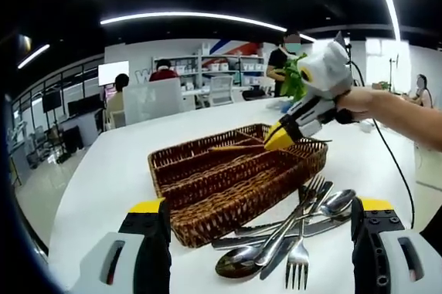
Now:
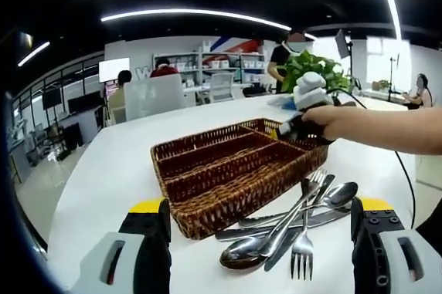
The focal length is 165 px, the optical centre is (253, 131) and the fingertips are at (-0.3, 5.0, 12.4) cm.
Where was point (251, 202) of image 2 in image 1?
[247, 211]
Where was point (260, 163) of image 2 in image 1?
[257, 171]
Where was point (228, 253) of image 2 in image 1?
[224, 262]
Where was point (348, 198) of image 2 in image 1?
[345, 206]
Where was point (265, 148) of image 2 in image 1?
[262, 155]
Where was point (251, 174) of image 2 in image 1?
[248, 182]
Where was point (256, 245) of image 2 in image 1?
[252, 254]
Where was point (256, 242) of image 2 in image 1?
[252, 251]
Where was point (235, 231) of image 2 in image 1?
[231, 239]
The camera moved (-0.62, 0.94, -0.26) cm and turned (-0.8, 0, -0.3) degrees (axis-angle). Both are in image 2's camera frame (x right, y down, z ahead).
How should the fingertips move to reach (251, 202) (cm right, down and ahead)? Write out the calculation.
Same point in image 1: (247, 211)
Lens distortion: small
Without the rotation = (247, 211) rotated by (0.8, 0, 0.3) degrees = (247, 208)
Parallax in y = 208 − 202 = 6 px, too small to triangulate
Depth ≈ 21.9 cm
Right of the camera ≈ -0.3 cm
Down from the camera ≈ 10.1 cm
From the fingertips = (right, down, depth) − fingertips = (-0.3, 10.1, 21.9) − (-0.3, 5.0, 12.4) = (0.0, 5.1, 9.5) cm
Between the fingers? no
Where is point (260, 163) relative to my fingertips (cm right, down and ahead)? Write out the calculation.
Same point in image 1: (257, 171)
Lens distortion: small
Without the rotation = (257, 171) rotated by (0.8, 0, 0.3) degrees = (257, 169)
Parallax in y = 169 − 163 = 6 px, too small to triangulate
Depth ≈ 33.5 cm
Right of the camera ≈ 1.3 cm
Down from the camera ≈ 6.7 cm
From the fingertips = (right, down, depth) − fingertips = (1.3, 6.7, 33.5) − (-0.3, 5.0, 12.4) = (1.6, 1.7, 21.1) cm
Between the fingers? no
